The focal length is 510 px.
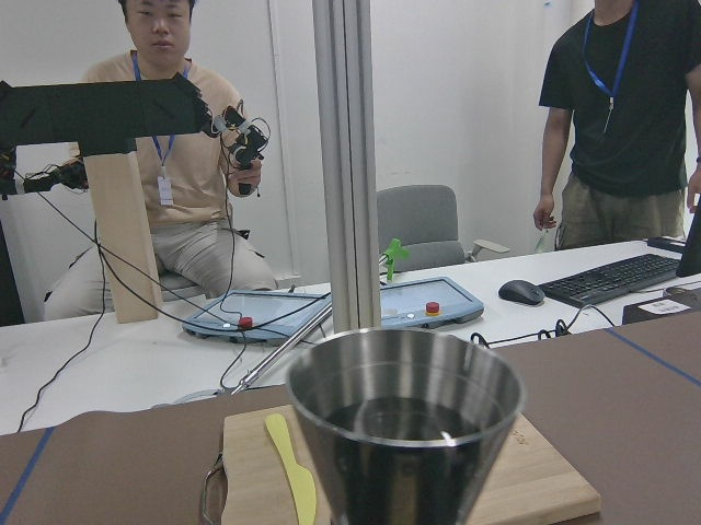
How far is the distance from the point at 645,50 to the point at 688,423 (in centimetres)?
139.6

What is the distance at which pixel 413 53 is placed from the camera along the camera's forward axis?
255.1cm

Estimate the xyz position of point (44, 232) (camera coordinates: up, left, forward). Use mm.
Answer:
(150, 1393, 2308)

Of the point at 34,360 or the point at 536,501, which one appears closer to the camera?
the point at 536,501

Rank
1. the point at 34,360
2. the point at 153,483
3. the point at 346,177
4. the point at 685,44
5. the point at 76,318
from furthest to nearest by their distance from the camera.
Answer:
the point at 685,44 → the point at 76,318 → the point at 34,360 → the point at 346,177 → the point at 153,483

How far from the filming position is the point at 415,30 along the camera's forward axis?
2525 mm

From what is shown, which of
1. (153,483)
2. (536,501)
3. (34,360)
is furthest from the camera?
(34,360)

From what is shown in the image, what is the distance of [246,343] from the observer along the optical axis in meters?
1.07

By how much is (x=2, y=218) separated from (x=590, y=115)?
2.42 meters

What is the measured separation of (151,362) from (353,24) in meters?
0.76

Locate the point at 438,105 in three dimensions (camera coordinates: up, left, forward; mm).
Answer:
(837, -457, 2663)

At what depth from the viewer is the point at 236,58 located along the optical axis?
92.13 inches

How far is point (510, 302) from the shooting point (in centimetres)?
119.1

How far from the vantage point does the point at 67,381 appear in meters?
0.97

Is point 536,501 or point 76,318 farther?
point 76,318

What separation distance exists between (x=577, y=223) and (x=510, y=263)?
54.2cm

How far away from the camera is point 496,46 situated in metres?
2.67

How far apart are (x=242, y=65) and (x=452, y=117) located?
1.11 m

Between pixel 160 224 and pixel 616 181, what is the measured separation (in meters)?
1.50

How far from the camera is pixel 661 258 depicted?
1377 millimetres

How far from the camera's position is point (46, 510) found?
19.52 inches

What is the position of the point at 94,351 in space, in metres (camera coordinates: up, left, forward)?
(-0.185, 0.548, 1.087)

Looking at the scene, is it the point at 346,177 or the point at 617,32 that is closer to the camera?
the point at 346,177
